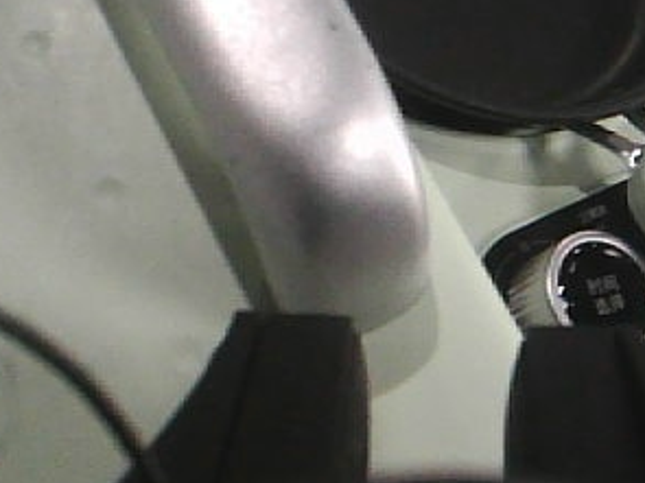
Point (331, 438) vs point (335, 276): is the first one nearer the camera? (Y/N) Y
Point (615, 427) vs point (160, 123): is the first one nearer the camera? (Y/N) Y
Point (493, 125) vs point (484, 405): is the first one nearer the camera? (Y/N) N
